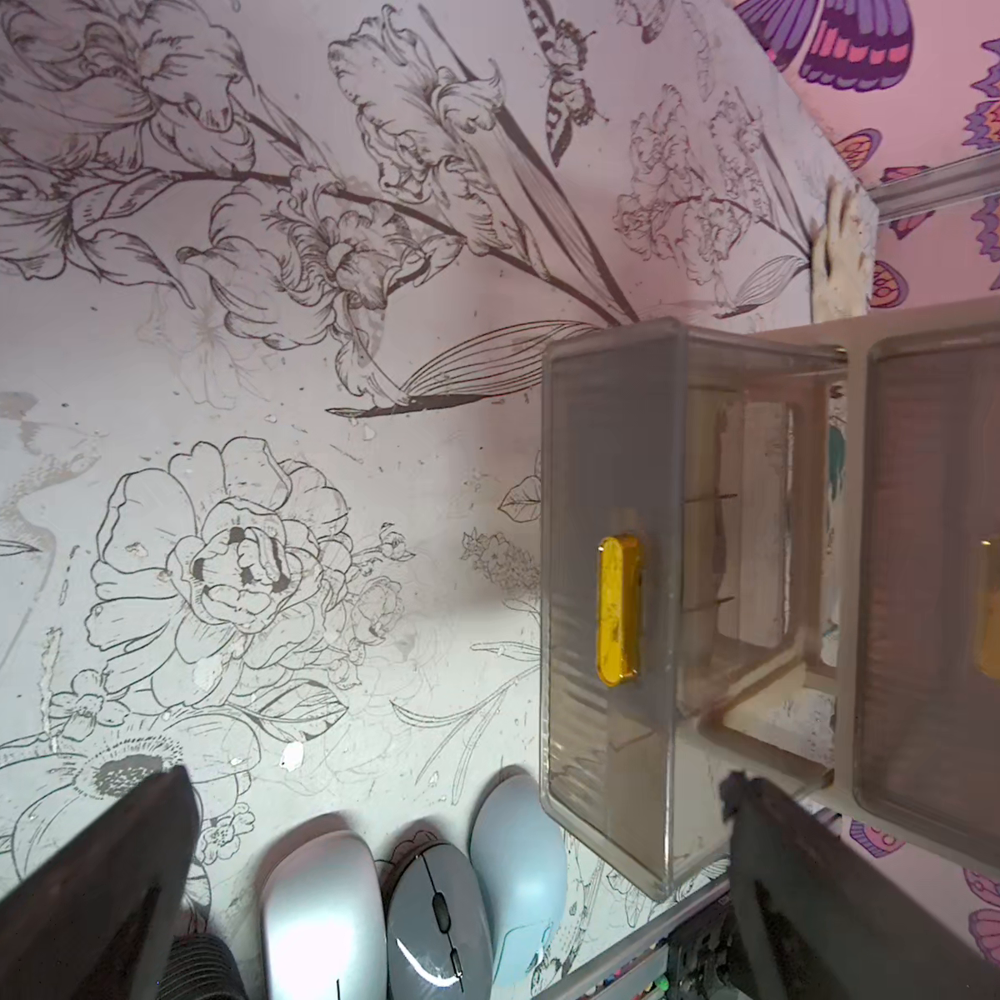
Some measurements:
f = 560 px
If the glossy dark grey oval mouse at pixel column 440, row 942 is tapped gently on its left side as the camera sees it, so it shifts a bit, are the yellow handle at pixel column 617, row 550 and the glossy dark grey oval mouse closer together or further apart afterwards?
Closer together.
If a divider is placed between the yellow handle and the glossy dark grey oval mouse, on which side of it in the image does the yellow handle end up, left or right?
Right.
